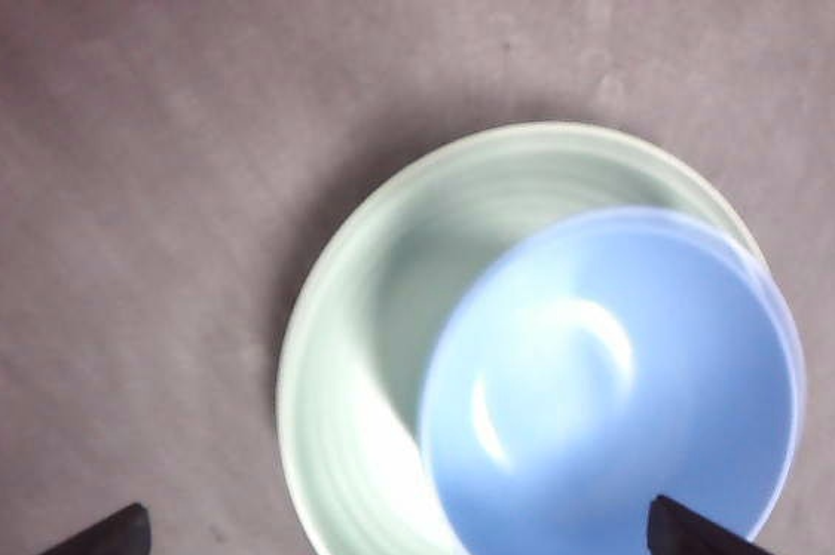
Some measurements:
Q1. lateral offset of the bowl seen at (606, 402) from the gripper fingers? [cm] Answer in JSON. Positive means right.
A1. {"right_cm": 8.2}

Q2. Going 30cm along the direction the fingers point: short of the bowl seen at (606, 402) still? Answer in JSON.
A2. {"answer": false}

